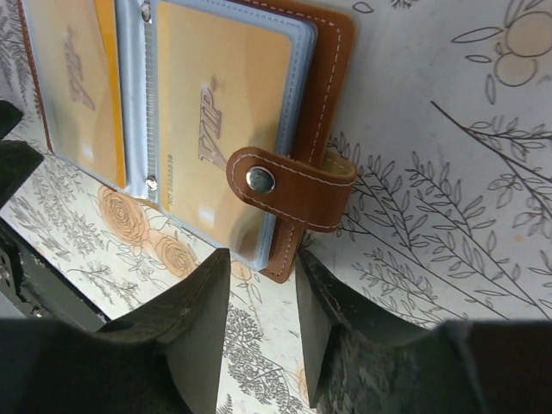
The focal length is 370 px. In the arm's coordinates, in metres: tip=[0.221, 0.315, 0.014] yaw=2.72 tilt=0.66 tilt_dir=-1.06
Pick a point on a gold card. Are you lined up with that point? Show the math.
Gold card: pixel (222, 56)
Spot straight below the gripper: (263, 256)
Error right in the image: about -0.013 m
Error up in the image: about 0.074 m
Image right, in the arm's axes = (cos(yaw), sin(yaw)) = (cos(2.72), sin(2.72)) = (-0.912, 0.409)
Image up, in the arm's axes = (-sin(yaw), cos(yaw)) = (-0.409, -0.912)
Move = error right * image right + error up * image up = -0.013 * (-0.912, 0.409) + 0.074 * (-0.409, -0.912) = (-0.018, -0.073) m
Goal = tip + move = (0.221, 0.315) + (-0.018, -0.073) = (0.203, 0.242) m
Length of the move = sqrt((-0.018)^2 + (-0.073)^2) = 0.075 m
Lined up (within 0.02 m)? 0.075 >= 0.02, so no
